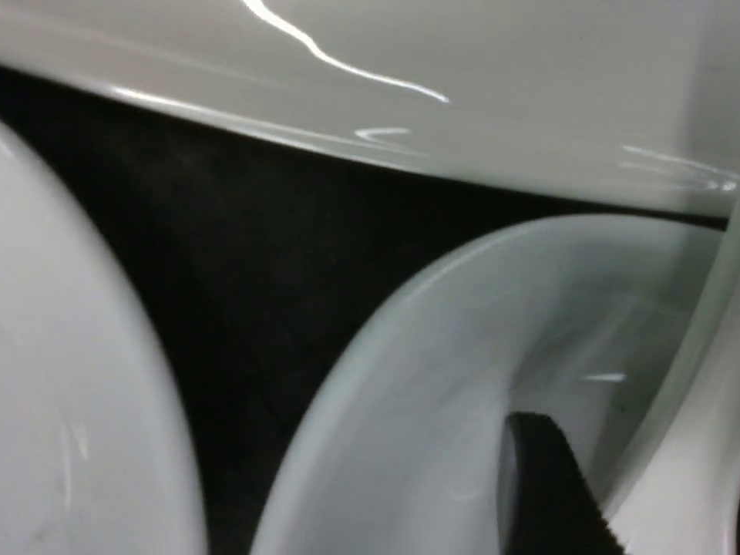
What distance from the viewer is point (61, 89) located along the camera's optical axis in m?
0.117

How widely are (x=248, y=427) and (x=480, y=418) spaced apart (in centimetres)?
4.1

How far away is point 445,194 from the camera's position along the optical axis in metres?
0.120

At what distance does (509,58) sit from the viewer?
11.6cm

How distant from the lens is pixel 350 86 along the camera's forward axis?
0.373ft

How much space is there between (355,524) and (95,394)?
0.048m

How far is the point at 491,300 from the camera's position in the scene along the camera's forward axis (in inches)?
4.20

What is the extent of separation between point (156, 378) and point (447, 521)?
5.4 cm

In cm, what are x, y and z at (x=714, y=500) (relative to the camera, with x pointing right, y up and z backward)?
(5.4, -3.5, -10.8)

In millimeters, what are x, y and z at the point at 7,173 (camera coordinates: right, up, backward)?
(-57, 17, -111)

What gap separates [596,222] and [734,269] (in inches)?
0.98

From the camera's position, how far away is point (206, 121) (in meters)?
0.115

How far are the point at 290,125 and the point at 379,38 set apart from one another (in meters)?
0.020

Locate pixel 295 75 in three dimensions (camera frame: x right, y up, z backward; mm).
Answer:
(-12, 33, -114)

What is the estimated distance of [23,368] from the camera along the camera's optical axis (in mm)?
117

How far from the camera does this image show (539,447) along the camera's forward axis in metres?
0.102

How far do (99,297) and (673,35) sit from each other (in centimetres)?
10.5

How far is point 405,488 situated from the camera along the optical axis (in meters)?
0.112
